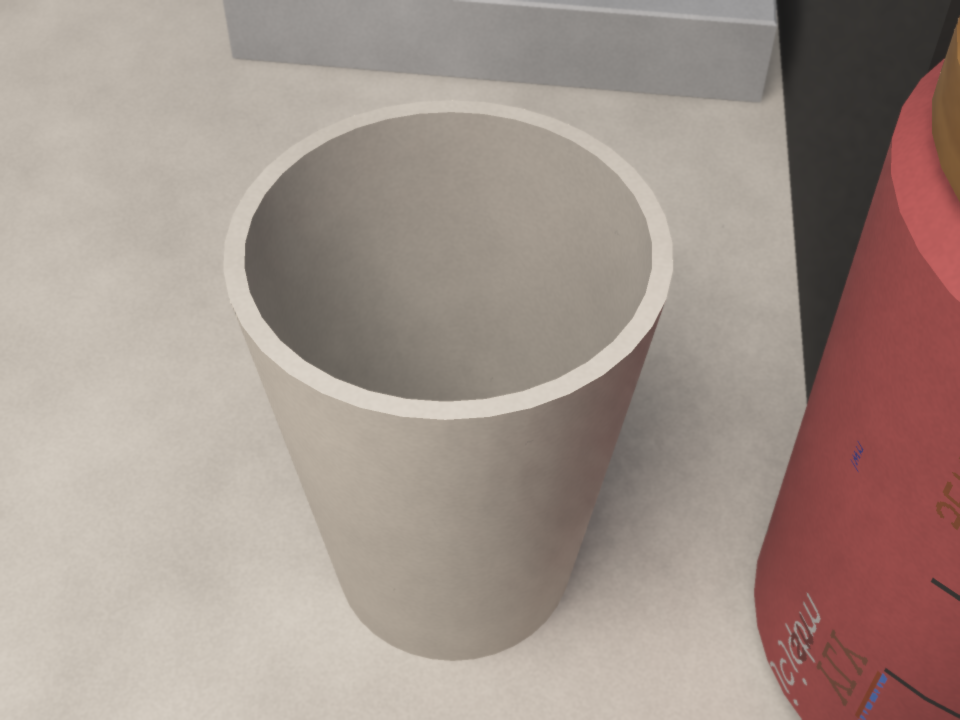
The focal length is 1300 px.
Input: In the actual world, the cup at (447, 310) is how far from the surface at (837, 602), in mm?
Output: 85
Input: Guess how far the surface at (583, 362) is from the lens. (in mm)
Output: 227
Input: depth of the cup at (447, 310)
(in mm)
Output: 238
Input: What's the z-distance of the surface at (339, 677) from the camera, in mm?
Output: 239
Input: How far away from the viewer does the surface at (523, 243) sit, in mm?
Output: 224
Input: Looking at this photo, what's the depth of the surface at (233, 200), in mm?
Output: 321
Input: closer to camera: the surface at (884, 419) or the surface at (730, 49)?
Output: surface at (884, 419)
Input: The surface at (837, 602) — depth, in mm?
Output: 201
